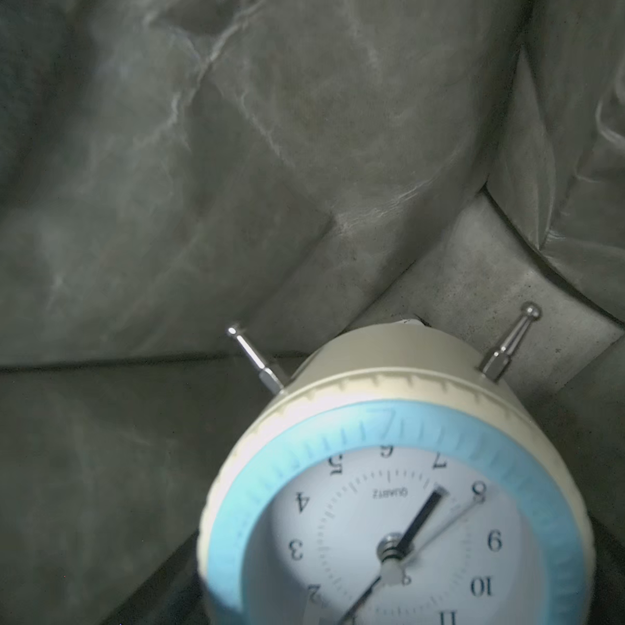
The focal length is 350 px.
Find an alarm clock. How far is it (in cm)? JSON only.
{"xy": [389, 513], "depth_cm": 7.8}
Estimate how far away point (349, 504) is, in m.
0.08
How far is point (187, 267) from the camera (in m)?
0.14
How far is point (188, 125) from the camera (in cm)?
10.6
